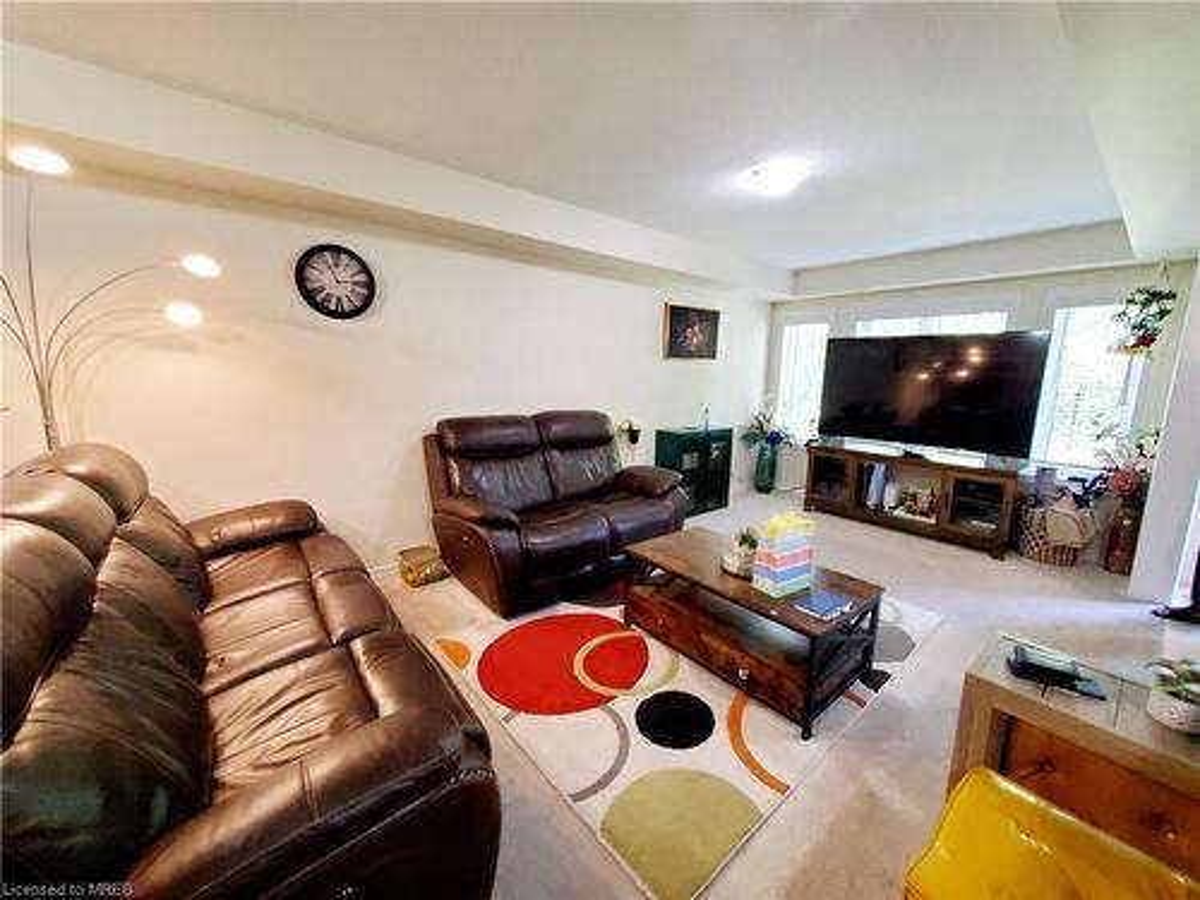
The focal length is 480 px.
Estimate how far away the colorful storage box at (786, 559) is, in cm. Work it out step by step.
Edges: (784, 512), (783, 597)
True size ≈ 34.4 cm
Size in the image = √((784 - 783)² + (597 - 512)²) = 85 px
Distance = focal length · true size / size in the image = 480 · 34.4 / 85 = 194.3 cm
